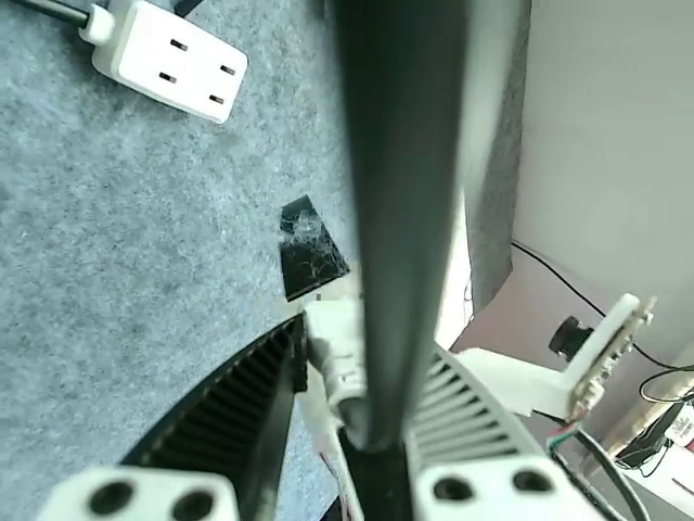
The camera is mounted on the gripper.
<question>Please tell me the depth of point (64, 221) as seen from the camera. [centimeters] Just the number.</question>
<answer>19.0</answer>
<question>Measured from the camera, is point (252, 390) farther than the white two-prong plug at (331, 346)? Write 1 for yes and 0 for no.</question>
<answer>0</answer>
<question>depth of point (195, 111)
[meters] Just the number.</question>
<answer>0.190</answer>
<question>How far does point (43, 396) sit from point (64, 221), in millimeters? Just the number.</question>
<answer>83</answer>
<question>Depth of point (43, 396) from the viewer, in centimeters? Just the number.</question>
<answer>21.7</answer>
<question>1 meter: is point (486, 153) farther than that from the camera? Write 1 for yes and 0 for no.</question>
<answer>0</answer>
